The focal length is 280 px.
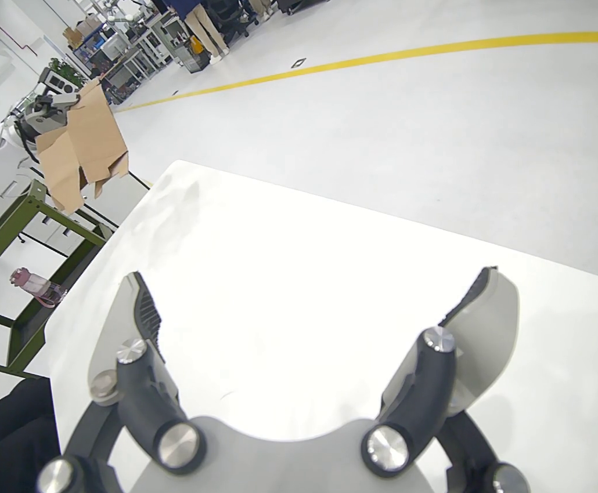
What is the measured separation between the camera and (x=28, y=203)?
815 mm

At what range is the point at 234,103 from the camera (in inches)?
102.25

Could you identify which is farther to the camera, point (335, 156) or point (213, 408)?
point (335, 156)

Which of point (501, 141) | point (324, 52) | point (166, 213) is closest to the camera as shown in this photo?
point (166, 213)

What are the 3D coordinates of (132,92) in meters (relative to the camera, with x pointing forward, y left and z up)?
(4.683, 2.857, 2.659)

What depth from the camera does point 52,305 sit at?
3.358ft

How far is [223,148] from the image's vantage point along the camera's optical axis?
2.204 meters

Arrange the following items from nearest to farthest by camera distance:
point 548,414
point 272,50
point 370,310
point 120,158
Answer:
point 548,414 → point 370,310 → point 120,158 → point 272,50

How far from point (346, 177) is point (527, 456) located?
1.281 m

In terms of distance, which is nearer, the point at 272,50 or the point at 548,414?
the point at 548,414

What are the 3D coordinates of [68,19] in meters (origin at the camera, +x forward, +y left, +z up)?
(4.031, 3.610, 3.570)

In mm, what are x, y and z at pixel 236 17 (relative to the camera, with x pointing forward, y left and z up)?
(3177, 735, 2687)

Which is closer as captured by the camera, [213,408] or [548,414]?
[548,414]

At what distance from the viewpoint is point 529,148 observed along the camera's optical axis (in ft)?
3.181

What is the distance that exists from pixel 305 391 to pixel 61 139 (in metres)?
0.572

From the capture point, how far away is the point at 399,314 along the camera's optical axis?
0.931 ft

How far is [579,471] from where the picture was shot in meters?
0.162

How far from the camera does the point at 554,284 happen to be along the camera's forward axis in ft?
0.748

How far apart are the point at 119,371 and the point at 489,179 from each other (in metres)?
1.207

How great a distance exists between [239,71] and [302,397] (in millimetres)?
3442

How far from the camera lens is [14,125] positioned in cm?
50.6

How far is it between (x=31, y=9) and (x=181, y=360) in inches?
249.79

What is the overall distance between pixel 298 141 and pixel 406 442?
5.984 feet
